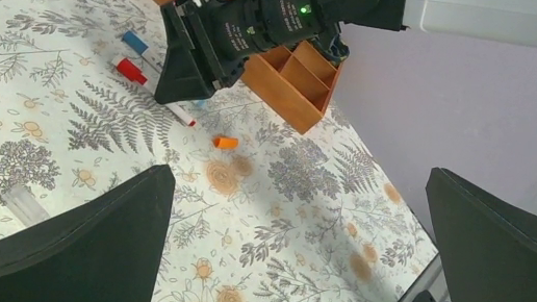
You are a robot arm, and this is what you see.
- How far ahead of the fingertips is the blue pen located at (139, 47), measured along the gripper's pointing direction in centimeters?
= 32.4
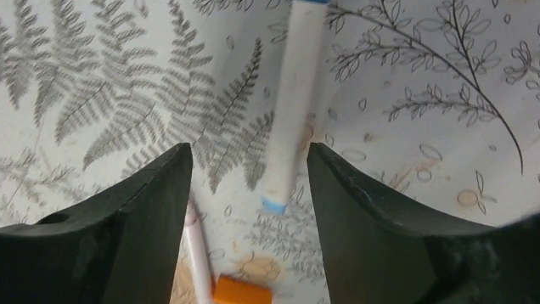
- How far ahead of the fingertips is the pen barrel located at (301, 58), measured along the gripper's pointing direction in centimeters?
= 2.4
